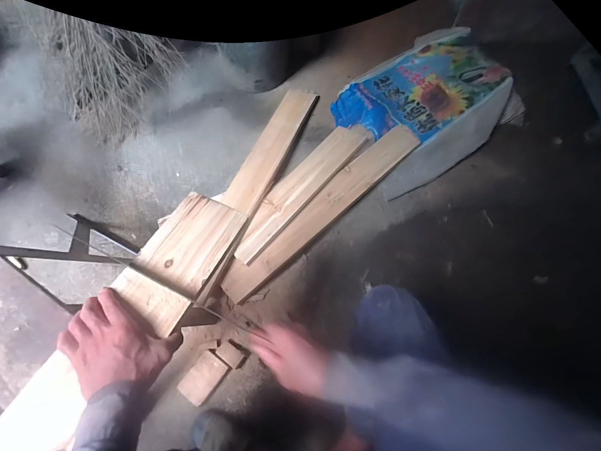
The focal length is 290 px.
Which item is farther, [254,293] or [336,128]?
[336,128]

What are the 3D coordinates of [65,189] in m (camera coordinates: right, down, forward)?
(-0.857, -0.132, 1.070)

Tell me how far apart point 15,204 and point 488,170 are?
5.730 ft

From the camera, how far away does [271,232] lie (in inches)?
37.80

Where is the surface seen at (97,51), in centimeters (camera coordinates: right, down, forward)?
(-70.0, -60.0, 101.3)

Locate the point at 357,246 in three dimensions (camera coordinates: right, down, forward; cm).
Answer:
(19.9, 7.1, 102.1)

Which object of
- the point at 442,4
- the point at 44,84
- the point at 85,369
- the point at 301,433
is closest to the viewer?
the point at 85,369

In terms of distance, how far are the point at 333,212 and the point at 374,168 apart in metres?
0.239

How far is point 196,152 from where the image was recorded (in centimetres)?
111.0

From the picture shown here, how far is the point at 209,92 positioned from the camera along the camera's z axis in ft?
4.101

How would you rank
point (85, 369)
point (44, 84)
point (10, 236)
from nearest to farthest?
point (85, 369)
point (10, 236)
point (44, 84)

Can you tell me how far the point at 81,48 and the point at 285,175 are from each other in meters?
0.829

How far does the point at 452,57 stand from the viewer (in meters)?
1.252

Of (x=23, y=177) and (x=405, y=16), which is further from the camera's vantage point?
(x=405, y=16)

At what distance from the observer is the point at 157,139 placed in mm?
1138

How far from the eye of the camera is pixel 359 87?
124.8 cm

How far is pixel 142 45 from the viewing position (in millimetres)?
1047

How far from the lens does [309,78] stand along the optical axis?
1.296 meters

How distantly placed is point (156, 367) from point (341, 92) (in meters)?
1.196

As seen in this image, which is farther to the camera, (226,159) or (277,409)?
(226,159)

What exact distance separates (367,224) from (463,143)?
1.517 ft

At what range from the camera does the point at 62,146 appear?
1123 millimetres

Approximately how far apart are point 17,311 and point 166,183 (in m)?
0.688
